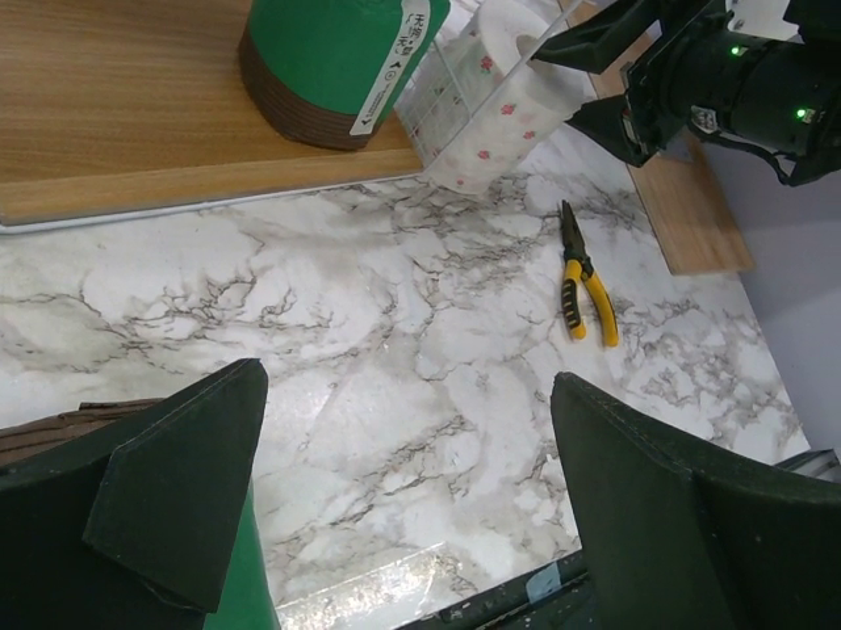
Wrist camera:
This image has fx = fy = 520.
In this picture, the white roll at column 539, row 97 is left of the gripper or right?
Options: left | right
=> right
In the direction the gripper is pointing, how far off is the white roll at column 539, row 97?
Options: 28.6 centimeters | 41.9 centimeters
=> 28.6 centimeters
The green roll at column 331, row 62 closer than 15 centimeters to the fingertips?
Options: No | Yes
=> No
